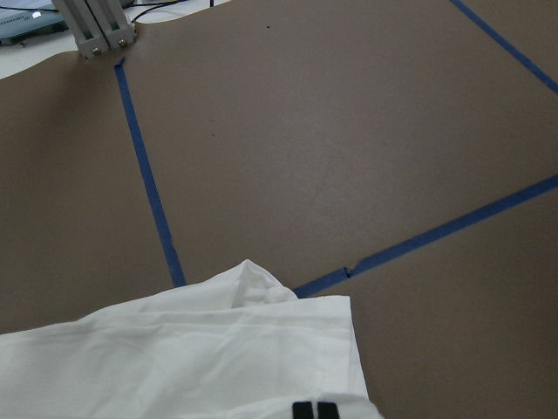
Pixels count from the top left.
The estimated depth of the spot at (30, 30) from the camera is 0.692 meters.
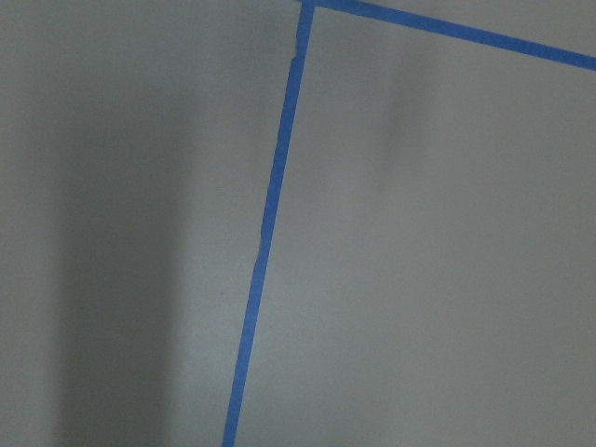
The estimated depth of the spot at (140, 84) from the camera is 0.311 meters.
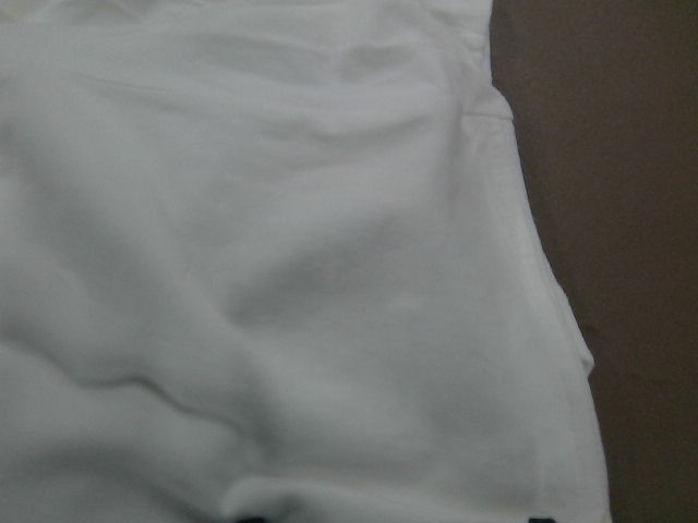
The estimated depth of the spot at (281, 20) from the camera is 0.208 meters.
